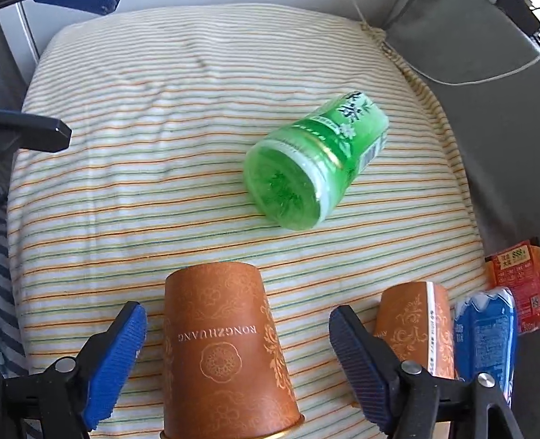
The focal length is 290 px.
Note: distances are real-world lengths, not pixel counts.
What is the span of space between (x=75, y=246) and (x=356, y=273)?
20.2cm

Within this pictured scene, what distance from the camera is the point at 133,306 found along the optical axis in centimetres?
10.3

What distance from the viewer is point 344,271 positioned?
0.21 metres

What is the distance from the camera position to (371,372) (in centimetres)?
7.6

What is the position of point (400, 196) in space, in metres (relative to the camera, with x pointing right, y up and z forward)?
(0.124, 0.023, 0.255)

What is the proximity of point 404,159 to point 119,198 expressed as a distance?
0.27 meters

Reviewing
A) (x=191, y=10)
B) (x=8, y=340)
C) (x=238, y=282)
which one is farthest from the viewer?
(x=191, y=10)

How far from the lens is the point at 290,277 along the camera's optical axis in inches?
7.70

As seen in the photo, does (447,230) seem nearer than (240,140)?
No

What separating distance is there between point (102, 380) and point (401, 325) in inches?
6.38

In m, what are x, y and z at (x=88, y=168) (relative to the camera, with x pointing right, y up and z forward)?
(-0.133, 0.040, 0.182)

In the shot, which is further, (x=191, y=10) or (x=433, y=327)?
(x=191, y=10)

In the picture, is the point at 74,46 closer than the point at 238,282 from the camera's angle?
No

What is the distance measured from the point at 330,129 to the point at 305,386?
16.8 cm

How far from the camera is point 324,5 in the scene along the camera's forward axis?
0.39 m

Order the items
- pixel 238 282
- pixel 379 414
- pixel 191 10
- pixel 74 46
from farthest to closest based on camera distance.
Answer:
1. pixel 191 10
2. pixel 74 46
3. pixel 238 282
4. pixel 379 414

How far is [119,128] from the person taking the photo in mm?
202

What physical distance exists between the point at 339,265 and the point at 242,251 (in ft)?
0.24

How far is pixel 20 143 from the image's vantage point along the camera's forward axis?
0.242 feet

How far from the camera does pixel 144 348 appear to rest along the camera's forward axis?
0.15m

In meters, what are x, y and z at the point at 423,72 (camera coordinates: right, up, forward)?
(0.238, 0.222, 0.353)

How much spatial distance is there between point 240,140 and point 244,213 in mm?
65

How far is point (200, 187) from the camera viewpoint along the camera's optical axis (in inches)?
7.92
